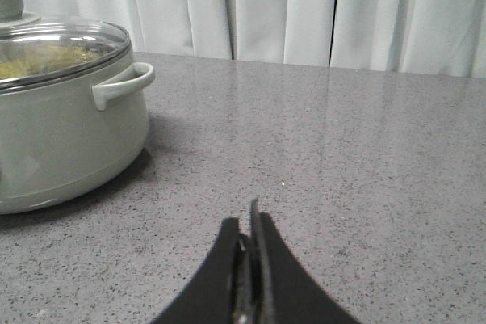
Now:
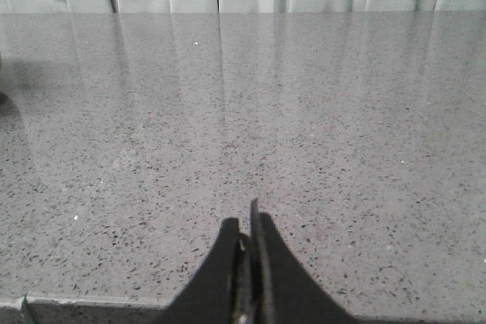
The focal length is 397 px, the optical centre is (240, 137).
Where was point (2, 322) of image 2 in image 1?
out of view
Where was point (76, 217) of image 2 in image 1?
hidden
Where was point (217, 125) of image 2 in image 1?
[328, 222]
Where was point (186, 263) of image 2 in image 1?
out of view
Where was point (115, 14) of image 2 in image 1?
[233, 60]
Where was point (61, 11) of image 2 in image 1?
[188, 54]
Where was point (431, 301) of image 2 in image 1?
out of view
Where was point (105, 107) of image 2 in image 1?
[229, 184]
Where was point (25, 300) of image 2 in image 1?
out of view
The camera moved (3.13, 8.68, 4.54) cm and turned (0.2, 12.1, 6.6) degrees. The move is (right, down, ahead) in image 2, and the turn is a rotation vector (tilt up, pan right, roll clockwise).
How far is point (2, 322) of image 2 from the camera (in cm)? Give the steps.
In image 1: out of view, so can't triangulate
Depth: about 19.4 cm
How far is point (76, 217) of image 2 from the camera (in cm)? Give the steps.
In image 1: hidden, so can't triangulate
Depth: about 24.2 cm
